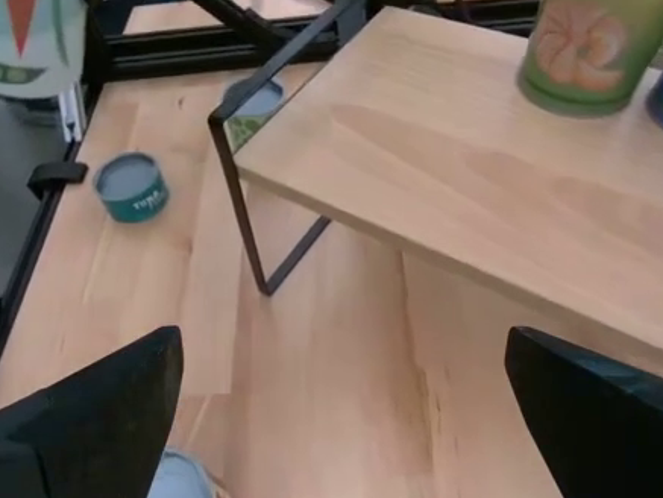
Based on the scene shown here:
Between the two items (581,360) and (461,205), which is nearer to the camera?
(581,360)

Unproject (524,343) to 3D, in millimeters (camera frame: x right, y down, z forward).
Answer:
(39, 19, 102)

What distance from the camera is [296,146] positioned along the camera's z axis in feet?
0.962

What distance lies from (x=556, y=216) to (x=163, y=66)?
513 mm

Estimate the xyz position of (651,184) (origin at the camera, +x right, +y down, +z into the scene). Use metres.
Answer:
(0.164, -0.033, 0.259)

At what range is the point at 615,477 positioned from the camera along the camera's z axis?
0.077 m

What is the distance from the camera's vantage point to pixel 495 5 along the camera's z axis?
621 millimetres

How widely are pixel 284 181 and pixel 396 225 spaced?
0.069 metres

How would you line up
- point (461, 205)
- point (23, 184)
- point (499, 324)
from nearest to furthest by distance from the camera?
1. point (461, 205)
2. point (499, 324)
3. point (23, 184)

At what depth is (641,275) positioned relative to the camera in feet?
0.747

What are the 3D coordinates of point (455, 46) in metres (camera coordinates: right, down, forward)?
(0.085, -0.139, 0.344)

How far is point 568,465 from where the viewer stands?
0.088 metres

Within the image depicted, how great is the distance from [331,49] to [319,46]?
0.015 metres

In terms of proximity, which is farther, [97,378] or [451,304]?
[451,304]

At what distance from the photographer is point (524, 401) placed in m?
0.102

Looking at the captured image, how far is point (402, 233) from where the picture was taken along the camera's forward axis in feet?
0.821

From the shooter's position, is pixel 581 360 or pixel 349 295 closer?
pixel 581 360

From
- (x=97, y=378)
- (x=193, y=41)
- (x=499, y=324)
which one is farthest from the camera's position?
(x=193, y=41)

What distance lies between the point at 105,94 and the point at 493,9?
48.9 centimetres

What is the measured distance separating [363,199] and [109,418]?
207mm

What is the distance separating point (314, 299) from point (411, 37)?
20.9cm

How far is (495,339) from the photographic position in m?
0.369

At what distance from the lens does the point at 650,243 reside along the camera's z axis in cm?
23.8
